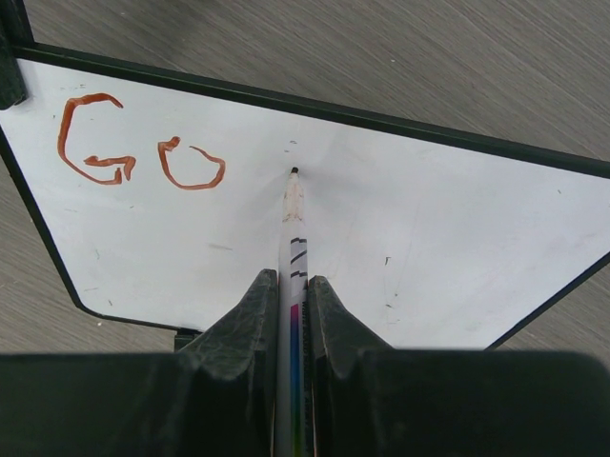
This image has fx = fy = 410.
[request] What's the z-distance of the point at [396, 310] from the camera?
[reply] 0.262 metres
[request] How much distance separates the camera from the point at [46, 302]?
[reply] 0.316 metres
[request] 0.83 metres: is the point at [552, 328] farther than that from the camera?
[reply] No
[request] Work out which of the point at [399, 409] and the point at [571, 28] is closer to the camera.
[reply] The point at [399, 409]
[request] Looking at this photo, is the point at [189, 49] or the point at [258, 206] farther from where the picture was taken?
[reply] The point at [189, 49]
